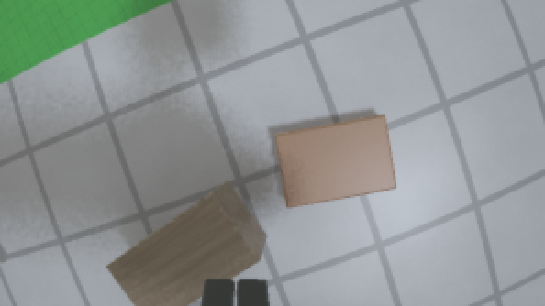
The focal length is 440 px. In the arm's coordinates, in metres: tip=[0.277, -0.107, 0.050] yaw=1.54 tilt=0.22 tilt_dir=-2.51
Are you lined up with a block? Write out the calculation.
Block: at (189, 255)
Going straight down, the gripper lands at: (266, 216)
Error right in the picture ~ -0.030 m
Error up in the picture ~ -0.010 m
Picture right, in the arm's axes = (cos(yaw), sin(yaw)) = (cos(1.54), sin(1.54)) = (0.031, 1.000)
Picture up, in the arm's axes = (-sin(yaw), cos(yaw)) = (-1.000, 0.031)
Move = error right * picture right + error up * picture up = -0.030 * (0.031, 1.000) + (-0.010) * (-1.000, 0.031) = (0.009, -0.030) m
Goal = tip + move = (0.277, -0.107) + (0.009, -0.030) = (0.286, -0.137) m
Distance to move = sqrt(0.009**2 + (-0.030)**2) = 0.031 m
Lined up (within 0.02 m)? 0.031 >= 0.02, so no
